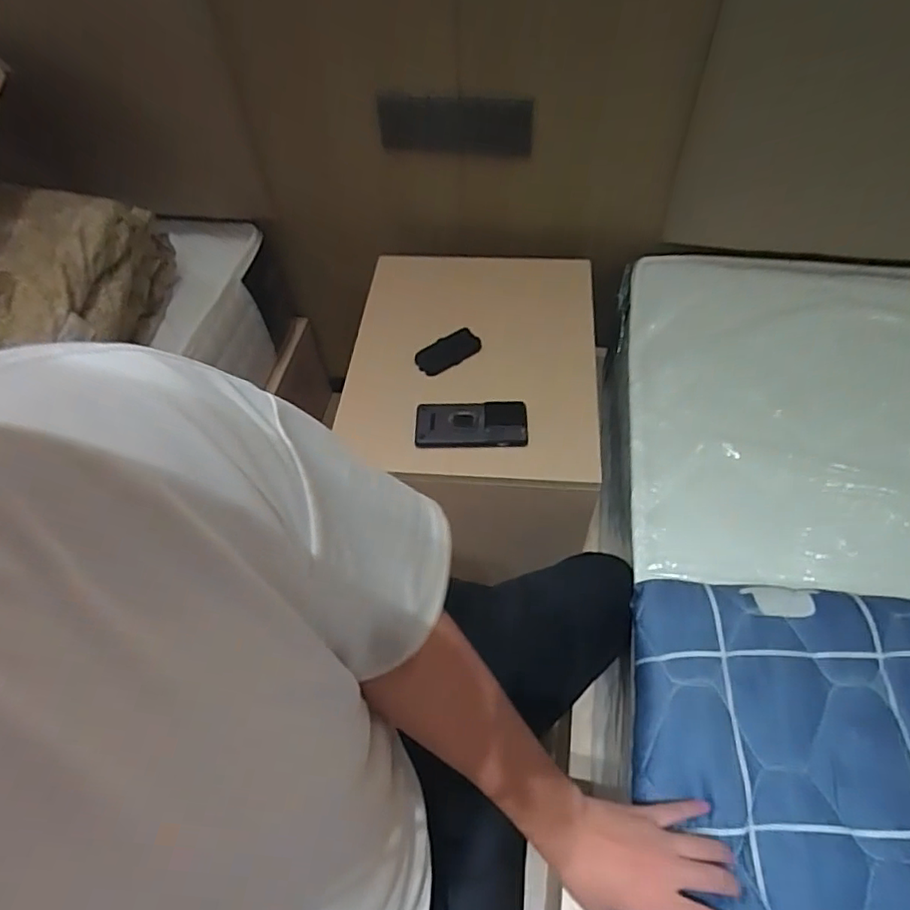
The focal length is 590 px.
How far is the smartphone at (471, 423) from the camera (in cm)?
88.7
